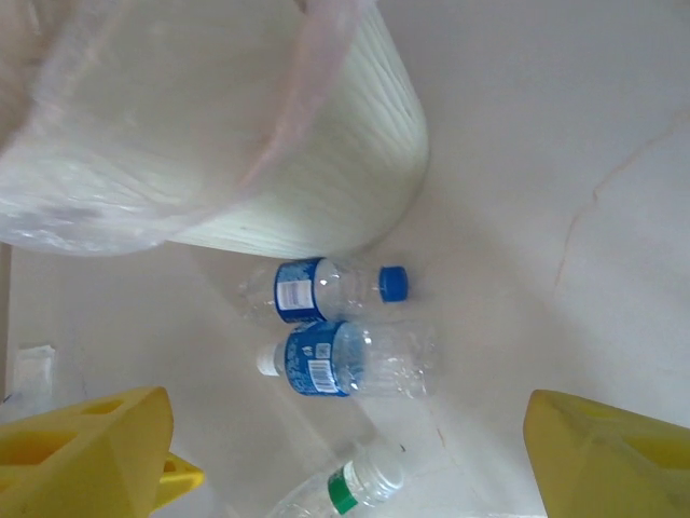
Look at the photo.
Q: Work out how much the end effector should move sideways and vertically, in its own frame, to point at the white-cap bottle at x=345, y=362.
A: Left 0.1 cm, down 14.9 cm
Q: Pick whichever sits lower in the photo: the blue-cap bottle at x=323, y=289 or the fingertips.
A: The fingertips
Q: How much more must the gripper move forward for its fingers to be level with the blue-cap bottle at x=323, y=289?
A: About 23.9 cm
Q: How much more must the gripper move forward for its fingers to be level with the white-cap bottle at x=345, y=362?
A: About 19.2 cm
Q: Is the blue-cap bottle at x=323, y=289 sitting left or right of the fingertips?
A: Left
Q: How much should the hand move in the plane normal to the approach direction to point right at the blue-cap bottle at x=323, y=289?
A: Left 2.0 cm, down 11.2 cm
